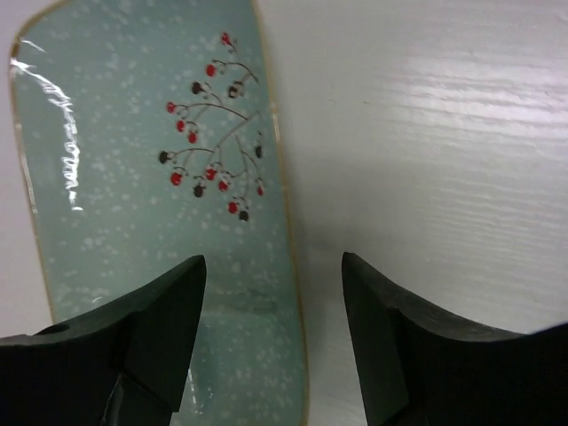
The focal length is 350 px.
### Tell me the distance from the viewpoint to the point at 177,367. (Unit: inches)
4.3 inches.

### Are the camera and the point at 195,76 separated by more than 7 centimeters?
Yes.

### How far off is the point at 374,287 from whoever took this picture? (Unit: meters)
0.103 meters.

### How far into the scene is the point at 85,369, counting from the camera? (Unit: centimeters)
6.1 centimeters.

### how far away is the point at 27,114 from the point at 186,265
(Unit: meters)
0.134 meters.

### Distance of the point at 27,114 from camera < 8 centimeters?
No.

